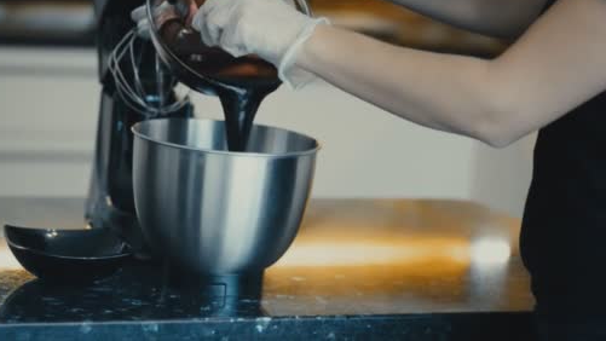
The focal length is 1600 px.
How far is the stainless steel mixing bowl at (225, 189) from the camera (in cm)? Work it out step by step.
Edge pixels: (131, 175), (314, 175)
Actual size ≈ 20.8 cm
Apparent size = 314 - 131 = 183 px
Distance = focal length · actual size / apparent size = 1600 · 20.8 / 183 = 181.9 cm
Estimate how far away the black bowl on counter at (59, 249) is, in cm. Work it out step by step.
Edge pixels: (9, 249), (130, 254)
Actual size ≈ 13.9 cm
Apparent size = √((130 - 9)² + (254 - 249)²) = 121 px
Distance = focal length · actual size / apparent size = 1600 · 13.9 / 121 = 183.8 cm
